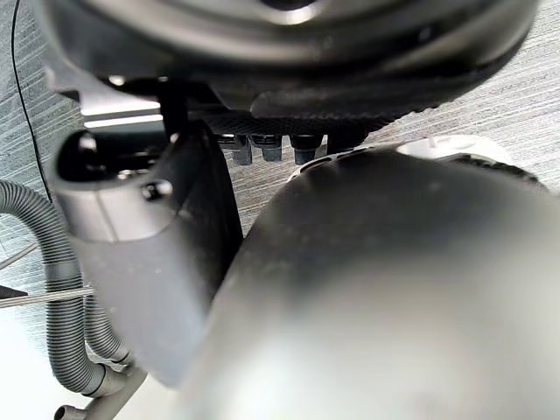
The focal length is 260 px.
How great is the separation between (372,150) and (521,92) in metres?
0.70

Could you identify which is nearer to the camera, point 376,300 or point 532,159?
point 376,300

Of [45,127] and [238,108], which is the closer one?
[238,108]

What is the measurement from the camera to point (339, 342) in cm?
4.8

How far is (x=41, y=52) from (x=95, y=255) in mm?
1069

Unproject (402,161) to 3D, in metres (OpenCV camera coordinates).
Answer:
(0.034, -0.015, 0.077)

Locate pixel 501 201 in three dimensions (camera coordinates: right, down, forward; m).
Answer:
(0.050, -0.003, 0.061)

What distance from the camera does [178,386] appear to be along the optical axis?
65 mm

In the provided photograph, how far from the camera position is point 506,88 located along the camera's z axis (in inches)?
22.05

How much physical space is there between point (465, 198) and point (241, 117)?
6.0 cm

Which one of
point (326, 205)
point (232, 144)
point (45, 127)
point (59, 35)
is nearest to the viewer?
point (59, 35)

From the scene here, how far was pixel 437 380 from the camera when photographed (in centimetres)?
4.2

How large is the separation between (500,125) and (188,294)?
2.470ft

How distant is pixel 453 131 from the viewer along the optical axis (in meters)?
0.60

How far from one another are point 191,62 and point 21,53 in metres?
1.14

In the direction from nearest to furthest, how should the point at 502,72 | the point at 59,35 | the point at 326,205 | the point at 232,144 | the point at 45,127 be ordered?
the point at 59,35
the point at 326,205
the point at 232,144
the point at 502,72
the point at 45,127

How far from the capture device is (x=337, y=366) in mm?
46

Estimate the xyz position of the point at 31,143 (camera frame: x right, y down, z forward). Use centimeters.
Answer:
(-81.7, -22.2, 83.1)

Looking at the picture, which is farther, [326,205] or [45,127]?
[45,127]

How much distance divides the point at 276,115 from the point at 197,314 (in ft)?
0.16

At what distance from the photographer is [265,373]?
49 millimetres

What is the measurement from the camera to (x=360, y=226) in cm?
6.3

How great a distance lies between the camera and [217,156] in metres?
0.07
